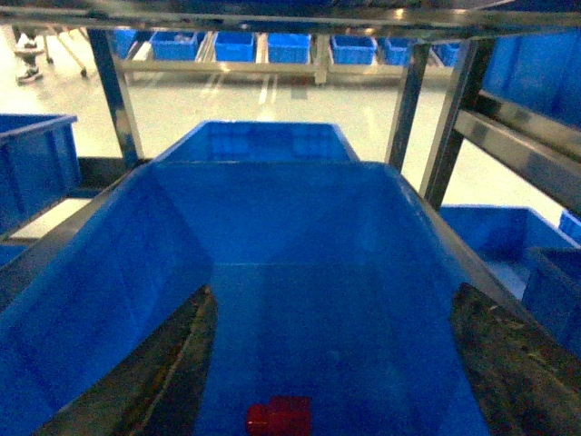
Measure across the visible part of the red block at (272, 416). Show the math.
Actual size ≈ 5.4 cm
Opposite edges: (247, 416), (310, 416)
Apparent size = 310 - 247 = 63 px
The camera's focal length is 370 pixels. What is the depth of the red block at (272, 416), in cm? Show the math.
Distance = focal length * actual size / apparent size = 370 * 5.4 / 63 = 31.7 cm
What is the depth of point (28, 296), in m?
0.25
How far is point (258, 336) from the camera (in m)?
0.44
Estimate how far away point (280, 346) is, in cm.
43.0
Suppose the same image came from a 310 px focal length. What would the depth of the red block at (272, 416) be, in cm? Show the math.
Distance = focal length * actual size / apparent size = 310 * 5.4 / 63 = 26.6 cm
